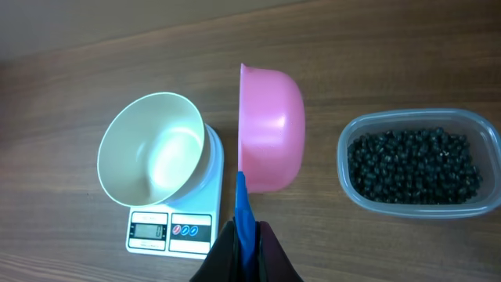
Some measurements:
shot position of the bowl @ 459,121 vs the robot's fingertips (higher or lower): higher
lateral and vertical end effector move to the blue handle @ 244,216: 0.1 cm to the left, 1.5 cm up
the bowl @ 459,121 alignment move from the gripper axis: 23.9 cm to the right, 2.7 cm down
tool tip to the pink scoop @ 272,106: 5.3 cm
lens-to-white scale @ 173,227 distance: 38.2 cm
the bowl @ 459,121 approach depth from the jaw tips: 19.8 cm
